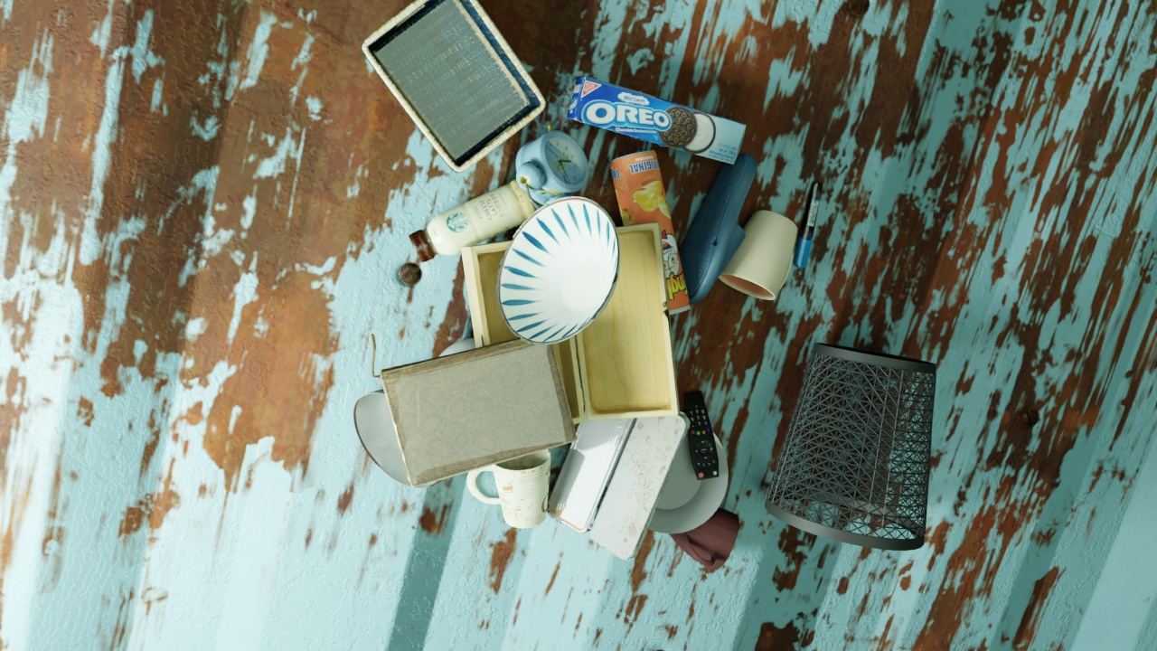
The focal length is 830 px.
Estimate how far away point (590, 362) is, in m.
1.013
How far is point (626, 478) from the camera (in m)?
1.120
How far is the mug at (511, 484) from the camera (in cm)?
114.8
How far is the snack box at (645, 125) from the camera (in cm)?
107.8
